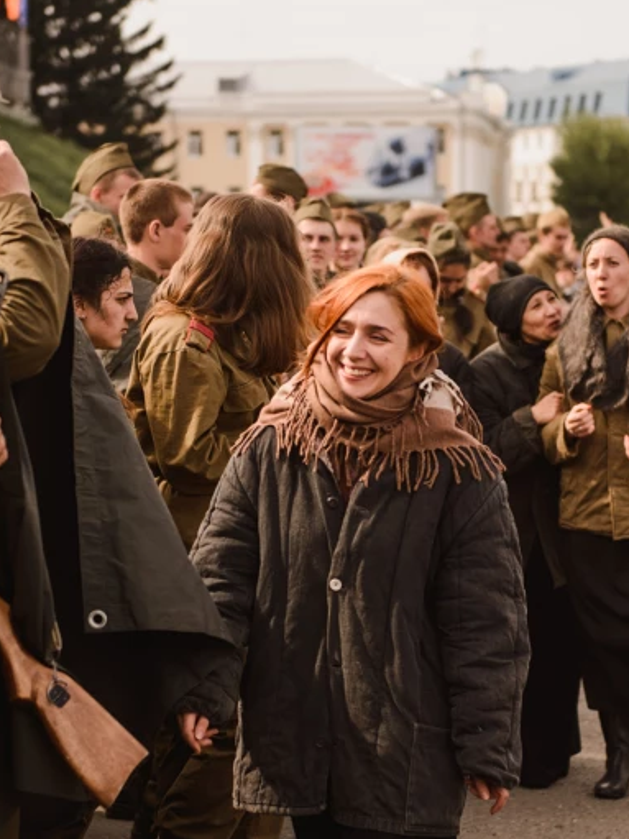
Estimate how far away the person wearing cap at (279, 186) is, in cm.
1071.1
